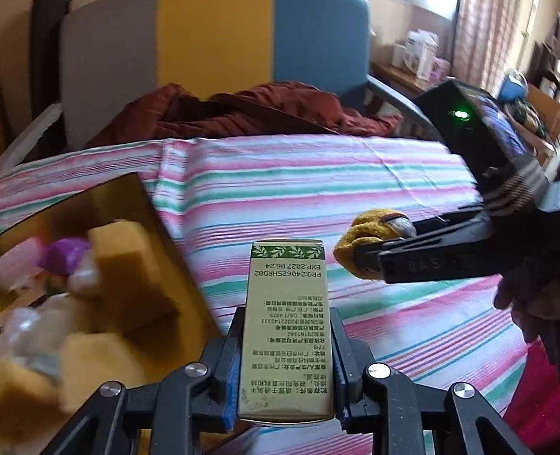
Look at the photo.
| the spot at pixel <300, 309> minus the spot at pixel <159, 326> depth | -12.2 centimeters |
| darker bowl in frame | No |
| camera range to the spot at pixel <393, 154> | 49.2 centimeters |
